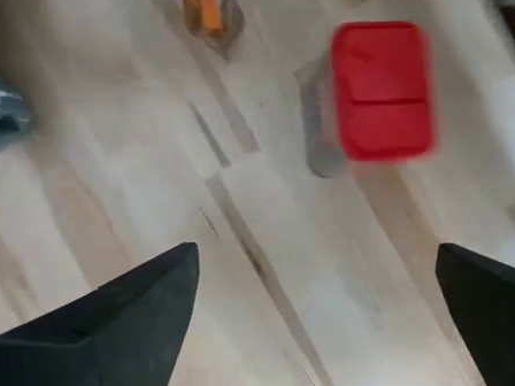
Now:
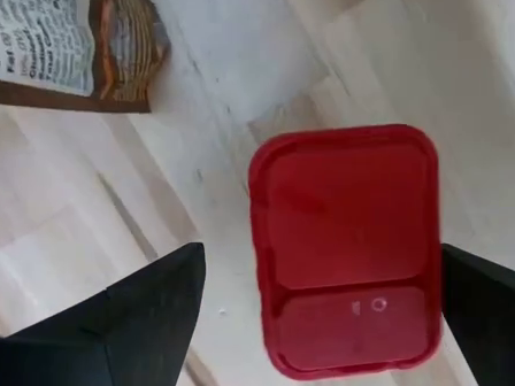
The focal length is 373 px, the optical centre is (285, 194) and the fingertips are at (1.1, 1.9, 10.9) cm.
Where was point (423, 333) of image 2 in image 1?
[428, 130]
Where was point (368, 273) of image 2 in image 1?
[397, 94]
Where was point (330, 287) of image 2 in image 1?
[378, 101]
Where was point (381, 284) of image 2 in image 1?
[403, 100]
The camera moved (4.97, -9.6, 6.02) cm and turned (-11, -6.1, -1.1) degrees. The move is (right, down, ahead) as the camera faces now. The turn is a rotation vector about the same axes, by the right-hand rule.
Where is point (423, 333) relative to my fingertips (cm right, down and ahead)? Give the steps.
Match in image 1: (428, 130)
Lens distortion: small
Corrected for the turn = (428, 130) rotated by (11, 6.1, 1.1) degrees = (487, 51)
Disparity in y = 51 - 333 = -282 px
Pixels from centre = 51 - 194 = -143 px
Depth = (focal length · move down - pixels from centre · move ahead) / disparity = (373 · (-9.6) - (-143) · 6.02) / (-282) = (-3580.8 - (-860.86)) / (-282) = -2719.94 / (-282) = 9.6 cm
Right of the camera = (x - centre x) · depth / focal length = (423 - 285) · 9.6 / 373 = 3.6 cm
Down from the camera = (y - centre y) · depth / focal length = (333 - 194) · 9.6 / 373 = 3.6 cm
From the fingertips = (right, down, depth) - fingertips = (3.6, 3.6, 9.6) - (1.1, 1.9, 10.9) = (2.5, 1.7, -1.3) cm
Would closing now pinch that exact spot? maybe
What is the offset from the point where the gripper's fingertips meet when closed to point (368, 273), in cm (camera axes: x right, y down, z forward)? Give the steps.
Match in image 1: (397, 94)
Lens distortion: small
Corrected for the turn = (397, 94) rotated by (11, 6.1, 1.1) degrees = (455, 9)
Disparity in y = 9 - 273 = -264 px
Pixels from centre = 9 - 194 = -185 px
Depth = (focal length · move down - pixels from centre · move ahead) / disparity = (373 · (-9.6) - (-185) · 6.02) / (-264) = (-3580.8 - (-1113.7)) / (-264) = -2467.1 / (-264) = 9.3 cm
Right of the camera = (x - centre x) · depth / focal length = (368 - 285) · 9.3 / 373 = 2.1 cm
Down from the camera = (y - centre y) · depth / focal length = (273 - 194) · 9.3 / 373 = 2.0 cm
From the fingertips = (right, down, depth) - fingertips = (2.1, 2.0, 9.3) - (1.1, 1.9, 10.9) = (1.0, 0.1, -1.6) cm
Would closing now pinch that exact spot? yes
